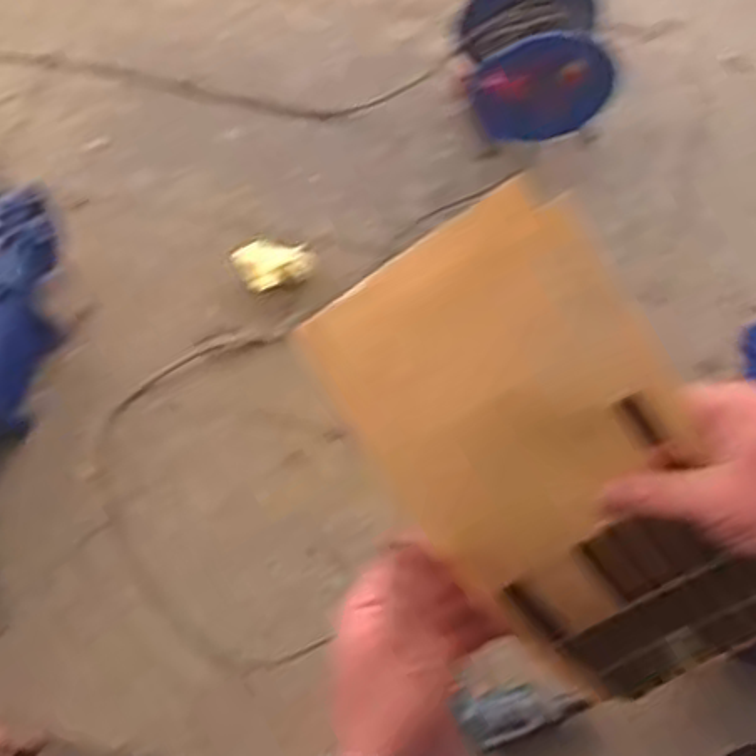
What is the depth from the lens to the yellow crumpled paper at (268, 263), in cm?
186.4
